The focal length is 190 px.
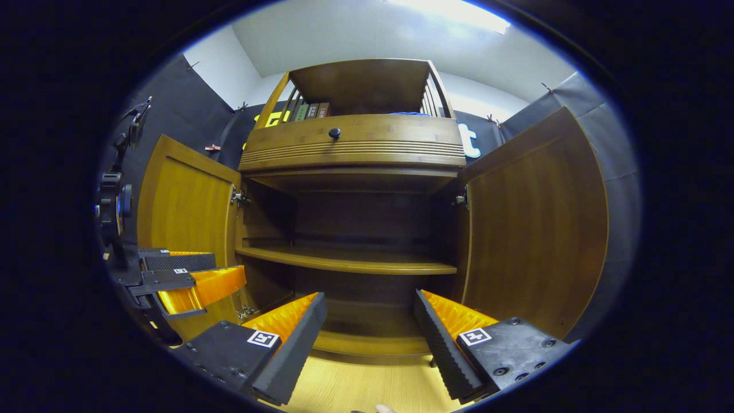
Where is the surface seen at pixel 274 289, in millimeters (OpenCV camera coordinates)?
(-327, 312, 532)

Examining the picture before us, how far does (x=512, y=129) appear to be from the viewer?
0.86 m

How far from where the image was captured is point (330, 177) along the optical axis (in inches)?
17.15

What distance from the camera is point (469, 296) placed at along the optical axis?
28.0cm

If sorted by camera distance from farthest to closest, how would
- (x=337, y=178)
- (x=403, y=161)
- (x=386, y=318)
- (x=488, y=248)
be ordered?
(x=386, y=318), (x=337, y=178), (x=403, y=161), (x=488, y=248)

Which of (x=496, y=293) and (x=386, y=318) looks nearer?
(x=496, y=293)

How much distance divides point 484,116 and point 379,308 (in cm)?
170.6

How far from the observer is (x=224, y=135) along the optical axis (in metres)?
0.87

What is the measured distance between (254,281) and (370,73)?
0.97m

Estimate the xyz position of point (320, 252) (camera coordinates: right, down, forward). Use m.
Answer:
(-0.139, 0.135, 0.508)

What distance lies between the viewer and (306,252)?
48.9 cm

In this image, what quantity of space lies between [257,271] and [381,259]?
37.6 cm

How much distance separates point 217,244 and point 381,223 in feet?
1.75

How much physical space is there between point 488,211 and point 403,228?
412 mm

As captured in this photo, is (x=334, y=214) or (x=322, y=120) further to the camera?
(x=334, y=214)

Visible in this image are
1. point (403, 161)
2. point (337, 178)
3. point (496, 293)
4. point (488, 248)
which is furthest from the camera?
point (337, 178)

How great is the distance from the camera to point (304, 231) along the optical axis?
68.2cm

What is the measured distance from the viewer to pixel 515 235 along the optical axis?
19.2cm

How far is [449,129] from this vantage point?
1.209 feet

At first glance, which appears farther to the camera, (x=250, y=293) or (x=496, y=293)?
(x=250, y=293)

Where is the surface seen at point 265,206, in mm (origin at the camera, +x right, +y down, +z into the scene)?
(-328, -15, 522)

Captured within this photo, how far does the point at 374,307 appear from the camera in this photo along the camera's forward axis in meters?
0.65

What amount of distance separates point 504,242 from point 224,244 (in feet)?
1.86
